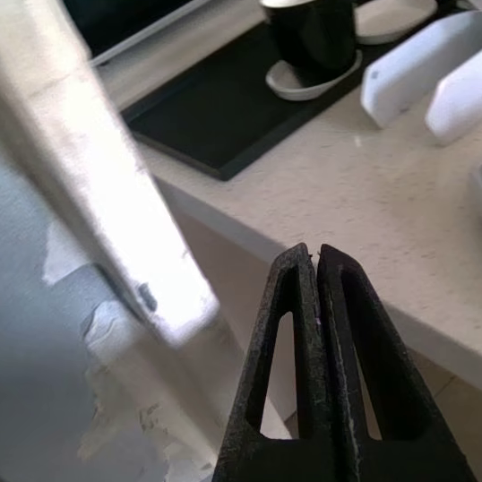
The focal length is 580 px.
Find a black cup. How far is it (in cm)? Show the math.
Pixel: (309, 1)
Edge pixels: (275, 41), (353, 12)
Span in the image = sqrt((353 - 275)^2 + (41 - 12)^2) = 83 px
Actual span: about 8.2 cm
Depth = focal length * actual span / span in the image = 580 * 8.2 / 83 = 57.3 cm
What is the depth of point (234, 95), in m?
0.674
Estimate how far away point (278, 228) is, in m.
0.478
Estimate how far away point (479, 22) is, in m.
0.530
